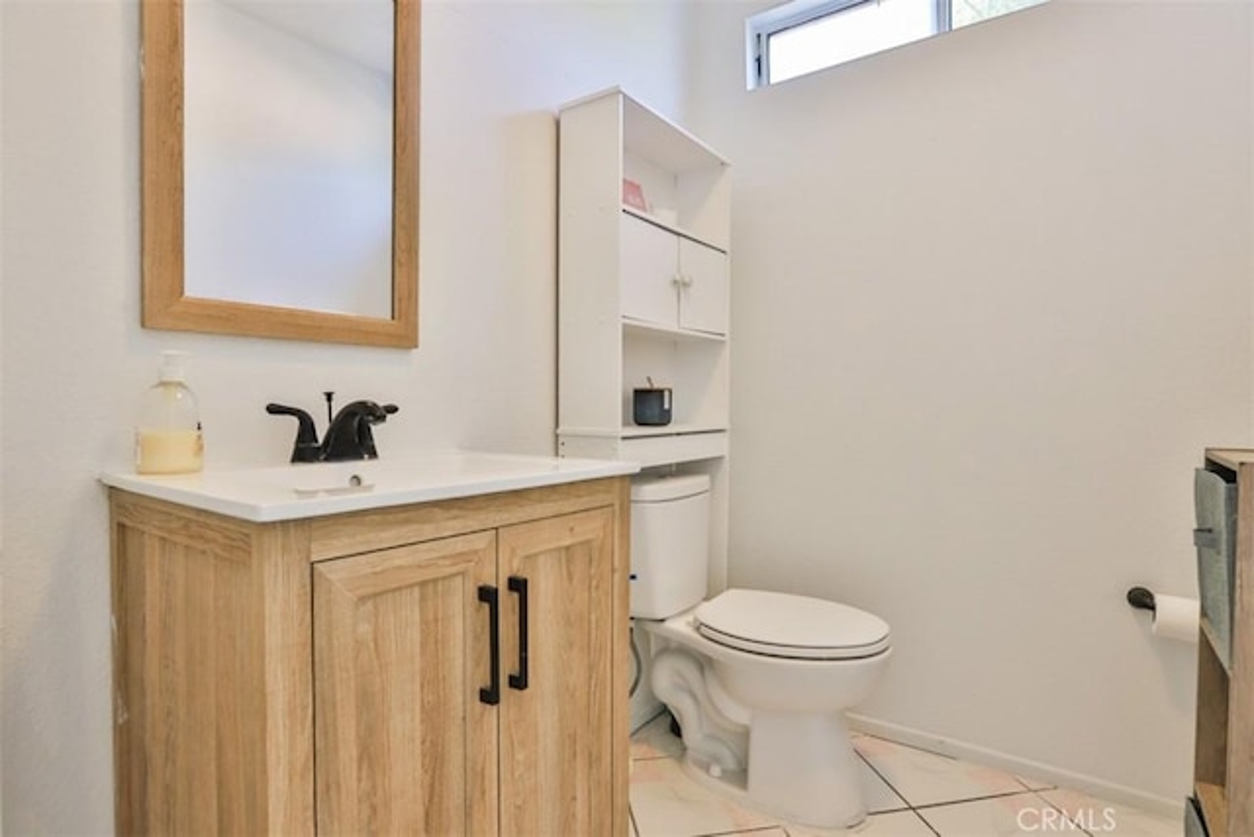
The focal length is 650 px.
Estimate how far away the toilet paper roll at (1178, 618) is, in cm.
145.2
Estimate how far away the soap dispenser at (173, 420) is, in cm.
93.9
